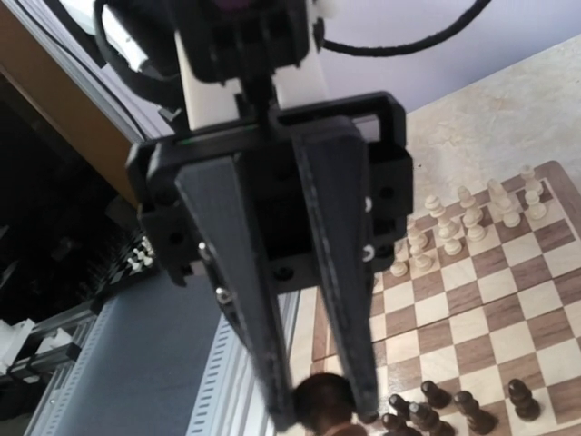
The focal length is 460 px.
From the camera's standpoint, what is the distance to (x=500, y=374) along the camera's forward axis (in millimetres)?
316

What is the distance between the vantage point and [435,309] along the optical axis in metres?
0.396

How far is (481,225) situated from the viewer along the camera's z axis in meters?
0.432

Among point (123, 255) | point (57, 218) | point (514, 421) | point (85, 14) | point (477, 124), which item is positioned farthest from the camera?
point (57, 218)

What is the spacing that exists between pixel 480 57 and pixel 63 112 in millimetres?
1471

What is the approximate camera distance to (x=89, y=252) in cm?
292.3

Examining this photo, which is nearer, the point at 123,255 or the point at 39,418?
the point at 39,418

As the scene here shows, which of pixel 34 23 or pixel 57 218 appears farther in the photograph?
pixel 57 218

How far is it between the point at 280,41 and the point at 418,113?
636 millimetres

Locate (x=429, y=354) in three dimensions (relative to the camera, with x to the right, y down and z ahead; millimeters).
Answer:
(119, 113, 367)

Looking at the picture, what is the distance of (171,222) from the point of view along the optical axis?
162mm

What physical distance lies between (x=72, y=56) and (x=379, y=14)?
0.536 m

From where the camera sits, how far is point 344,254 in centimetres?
12.0

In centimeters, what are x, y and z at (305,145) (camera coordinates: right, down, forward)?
(0.6, -2.2, 13.9)

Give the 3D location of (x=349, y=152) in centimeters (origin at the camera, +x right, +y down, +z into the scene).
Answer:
(1.9, -2.0, 13.7)

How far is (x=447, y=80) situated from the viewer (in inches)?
27.91

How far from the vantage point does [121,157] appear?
1.664 metres

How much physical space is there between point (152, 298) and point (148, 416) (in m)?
0.267

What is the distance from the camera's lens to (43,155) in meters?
2.752

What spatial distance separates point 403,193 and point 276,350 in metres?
0.092

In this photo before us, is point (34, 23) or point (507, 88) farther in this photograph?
point (34, 23)

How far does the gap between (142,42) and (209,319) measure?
0.500 meters

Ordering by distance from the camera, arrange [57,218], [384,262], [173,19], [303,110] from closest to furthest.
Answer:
[173,19] < [303,110] < [384,262] < [57,218]
